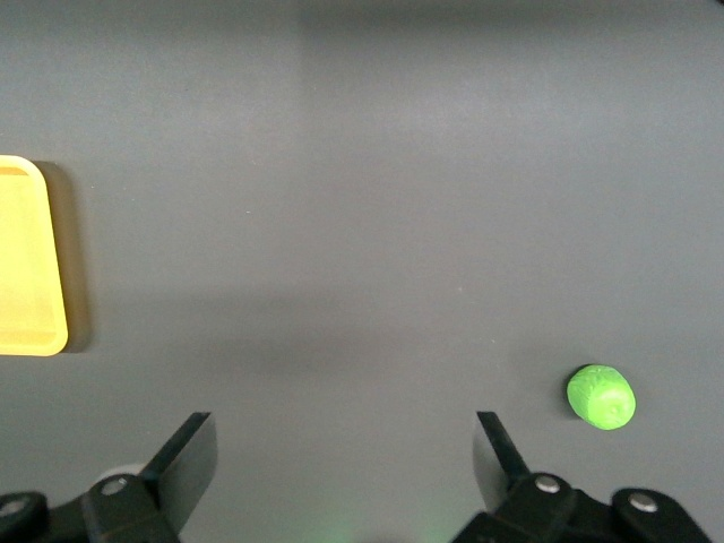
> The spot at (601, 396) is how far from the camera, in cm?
53.5 centimetres
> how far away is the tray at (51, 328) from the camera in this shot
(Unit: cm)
60.9 centimetres
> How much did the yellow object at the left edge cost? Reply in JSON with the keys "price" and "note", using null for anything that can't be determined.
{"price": null, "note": "The price can't be told from the photo."}
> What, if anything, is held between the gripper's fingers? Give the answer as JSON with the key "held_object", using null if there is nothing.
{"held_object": null}
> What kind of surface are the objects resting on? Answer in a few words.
A plain, smooth grey surface
